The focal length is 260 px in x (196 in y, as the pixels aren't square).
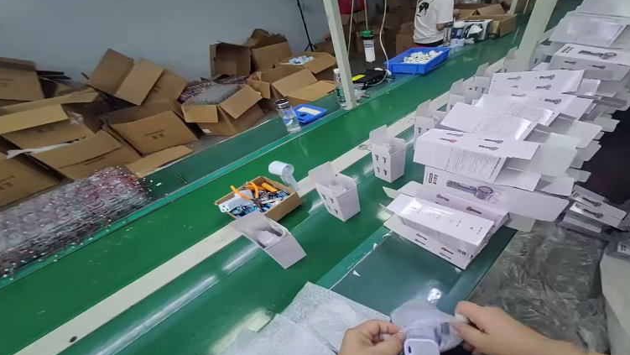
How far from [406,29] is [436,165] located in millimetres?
4061

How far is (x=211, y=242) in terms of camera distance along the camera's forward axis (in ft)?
2.718

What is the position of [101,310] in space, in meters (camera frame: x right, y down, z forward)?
(-0.537, 0.451, 0.737)

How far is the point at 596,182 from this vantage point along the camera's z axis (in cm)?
156.4

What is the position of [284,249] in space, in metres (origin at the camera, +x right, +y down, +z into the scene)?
(-0.069, 0.229, 0.638)

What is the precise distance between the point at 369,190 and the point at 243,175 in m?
0.620

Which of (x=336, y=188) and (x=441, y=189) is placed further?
(x=336, y=188)

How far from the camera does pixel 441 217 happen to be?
489 millimetres

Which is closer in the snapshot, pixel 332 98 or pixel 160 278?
pixel 160 278

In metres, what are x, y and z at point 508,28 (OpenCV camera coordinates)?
(1.558, -1.598, 1.977)

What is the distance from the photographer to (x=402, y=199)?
55.5 cm

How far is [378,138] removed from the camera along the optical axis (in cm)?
78.4

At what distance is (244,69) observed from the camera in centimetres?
397.9

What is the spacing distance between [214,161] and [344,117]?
0.746 metres

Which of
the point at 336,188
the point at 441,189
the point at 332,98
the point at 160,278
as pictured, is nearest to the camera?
the point at 441,189

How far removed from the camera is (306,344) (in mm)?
501

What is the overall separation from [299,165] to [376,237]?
0.826 m

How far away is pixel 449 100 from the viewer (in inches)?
38.00

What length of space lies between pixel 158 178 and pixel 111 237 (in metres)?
0.325

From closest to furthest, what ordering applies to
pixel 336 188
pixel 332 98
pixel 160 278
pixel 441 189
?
pixel 441 189 → pixel 336 188 → pixel 160 278 → pixel 332 98

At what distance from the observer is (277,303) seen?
2.041 ft

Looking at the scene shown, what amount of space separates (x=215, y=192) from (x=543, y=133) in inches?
46.80
